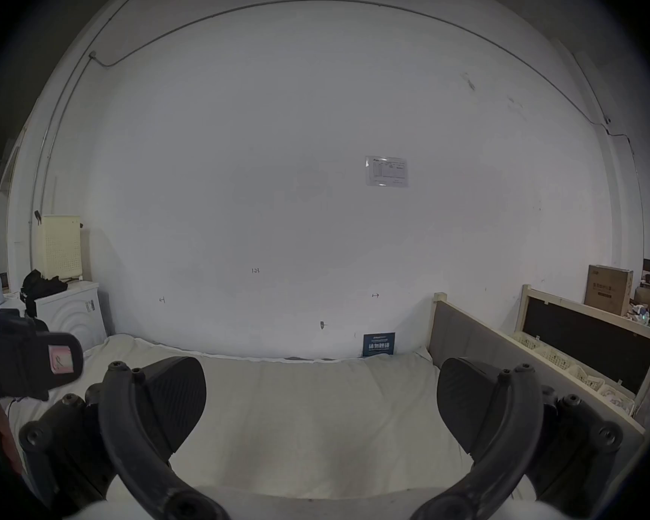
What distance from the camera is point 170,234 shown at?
38.81 inches

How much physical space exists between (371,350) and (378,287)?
355 millimetres

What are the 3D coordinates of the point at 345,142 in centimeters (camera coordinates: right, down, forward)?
(10.8, -59.6, 97.6)

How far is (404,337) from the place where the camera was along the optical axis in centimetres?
108.6

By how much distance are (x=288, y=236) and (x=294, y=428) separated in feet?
2.671

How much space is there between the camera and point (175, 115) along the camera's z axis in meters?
0.894

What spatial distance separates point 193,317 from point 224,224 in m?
0.563

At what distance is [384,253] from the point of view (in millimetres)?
1040

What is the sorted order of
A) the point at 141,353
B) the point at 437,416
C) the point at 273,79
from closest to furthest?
1. the point at 437,416
2. the point at 141,353
3. the point at 273,79

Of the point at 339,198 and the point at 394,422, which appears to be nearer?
the point at 394,422

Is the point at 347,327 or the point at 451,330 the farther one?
the point at 347,327

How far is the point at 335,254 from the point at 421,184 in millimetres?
591

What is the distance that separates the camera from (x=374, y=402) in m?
0.672

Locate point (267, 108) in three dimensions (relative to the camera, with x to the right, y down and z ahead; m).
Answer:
(-0.305, -0.813, 0.931)

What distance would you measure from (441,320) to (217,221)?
1.214m

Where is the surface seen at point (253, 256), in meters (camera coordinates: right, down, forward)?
(-0.352, -0.016, 1.019)

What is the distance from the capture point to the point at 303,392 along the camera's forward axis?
751 millimetres

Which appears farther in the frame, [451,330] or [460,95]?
[460,95]

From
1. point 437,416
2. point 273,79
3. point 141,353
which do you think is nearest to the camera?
point 437,416

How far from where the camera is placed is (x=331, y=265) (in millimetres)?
1039

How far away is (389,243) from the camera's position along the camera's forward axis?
1036mm

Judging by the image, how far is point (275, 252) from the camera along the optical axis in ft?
3.354

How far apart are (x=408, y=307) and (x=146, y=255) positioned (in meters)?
1.551
